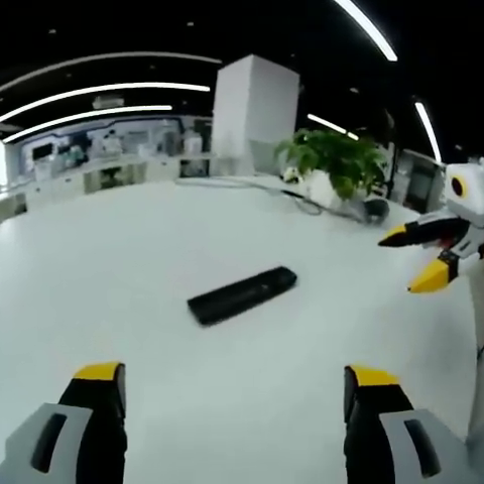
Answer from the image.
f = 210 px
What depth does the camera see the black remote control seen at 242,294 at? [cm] Somewhere near 25.3 cm.
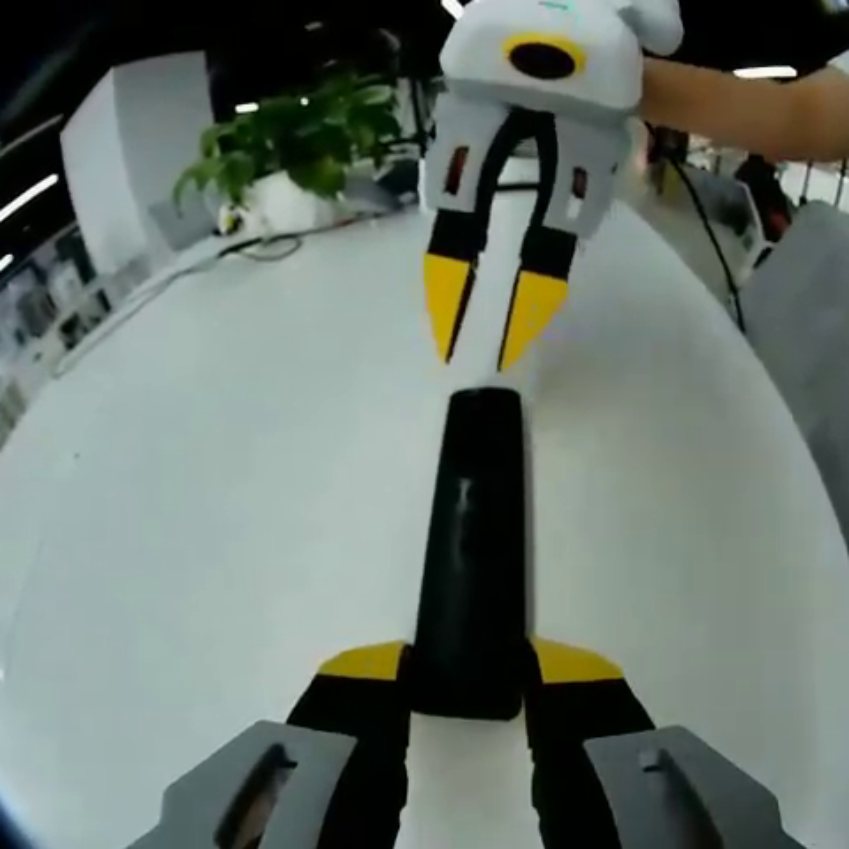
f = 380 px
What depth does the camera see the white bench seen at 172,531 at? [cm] Somewhere near 16.4 cm.
